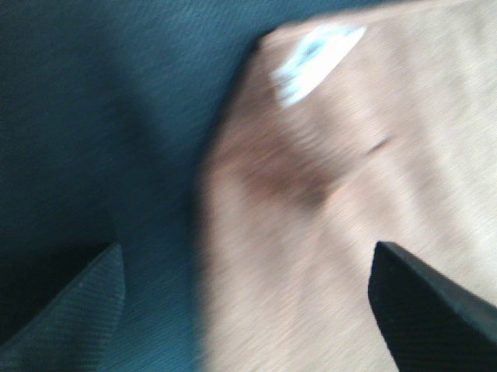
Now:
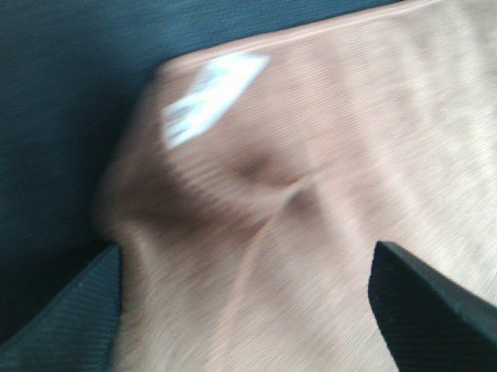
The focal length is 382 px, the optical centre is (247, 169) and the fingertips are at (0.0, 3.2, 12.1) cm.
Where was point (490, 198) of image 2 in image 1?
out of view
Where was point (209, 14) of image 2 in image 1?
out of view
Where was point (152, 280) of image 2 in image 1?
[235, 235]
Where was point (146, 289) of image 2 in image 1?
[229, 242]
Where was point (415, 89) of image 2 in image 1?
[467, 76]
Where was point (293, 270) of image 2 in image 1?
[357, 234]
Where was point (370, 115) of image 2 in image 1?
[428, 97]
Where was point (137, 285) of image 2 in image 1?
[221, 239]
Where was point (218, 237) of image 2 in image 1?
[296, 199]
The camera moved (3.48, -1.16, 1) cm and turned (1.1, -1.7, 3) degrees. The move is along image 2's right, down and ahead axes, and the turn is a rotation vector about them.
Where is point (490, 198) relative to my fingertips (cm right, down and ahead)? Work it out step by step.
Match in image 1: out of view, so can't triangulate
Depth ≈ 20.6 cm
Right of the camera = (x − centre x) × depth ÷ focal length = (490 − 247) × 20.6 ÷ 382 = 13.1 cm
Down from the camera = (y − centre y) × depth ÷ focal length = (198 − 169) × 20.6 ÷ 382 = 1.6 cm
Offset = (right, down, depth) − fingertips = (13.1, 1.6, 20.6) − (0.0, 3.2, 12.1) = (13.1, -1.6, 8.5) cm
Between the fingers? no
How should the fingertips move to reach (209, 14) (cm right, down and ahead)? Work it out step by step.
Match in image 1: out of view, so can't triangulate
Depth ≈ 13.6 cm
Right of the camera = (x − centre x) × depth ÷ focal length = (209 − 247) × 13.6 ÷ 382 = -1.4 cm
Down from the camera = (y − centre y) × depth ÷ focal length = (14 − 169) × 13.6 ÷ 382 = -5.5 cm
Offset = (right, down, depth) − fingertips = (-1.4, -5.5, 13.6) − (0.0, 3.2, 12.1) = (-1.4, -8.7, 1.5) cm
Between the fingers? no
